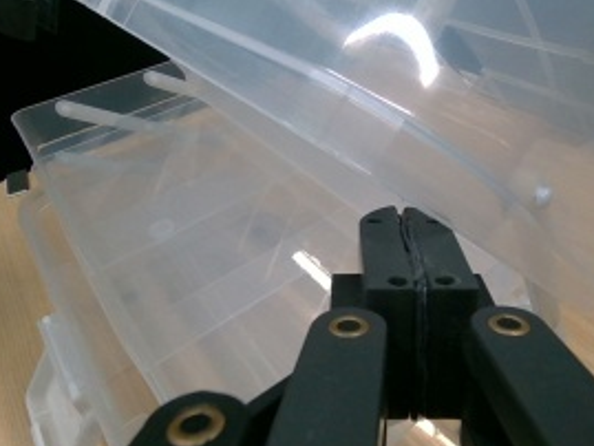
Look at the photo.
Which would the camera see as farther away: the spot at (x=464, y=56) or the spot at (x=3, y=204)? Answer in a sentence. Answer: Out of the spot at (x=464, y=56) and the spot at (x=3, y=204), the one further from the camera is the spot at (x=3, y=204).
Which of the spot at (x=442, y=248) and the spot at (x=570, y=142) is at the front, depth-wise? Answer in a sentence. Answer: From the camera's viewpoint, the closer of the spot at (x=442, y=248) and the spot at (x=570, y=142) is the spot at (x=442, y=248).
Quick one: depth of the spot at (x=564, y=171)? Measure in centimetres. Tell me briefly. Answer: The spot at (x=564, y=171) is at a depth of 13.0 centimetres.
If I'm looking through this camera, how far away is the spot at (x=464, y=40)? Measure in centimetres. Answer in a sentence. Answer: The z-distance from the camera to the spot at (x=464, y=40) is 11.6 centimetres.
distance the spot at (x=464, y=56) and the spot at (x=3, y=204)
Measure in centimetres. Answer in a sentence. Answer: A string stretched from the spot at (x=464, y=56) to the spot at (x=3, y=204) would measure 55.6 centimetres.
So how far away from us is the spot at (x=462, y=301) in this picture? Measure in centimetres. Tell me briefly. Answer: The scene depth at the spot at (x=462, y=301) is 7.7 centimetres.
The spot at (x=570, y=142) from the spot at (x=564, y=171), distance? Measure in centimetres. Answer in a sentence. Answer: The actual distance between the spot at (x=570, y=142) and the spot at (x=564, y=171) is close to 0.8 centimetres.
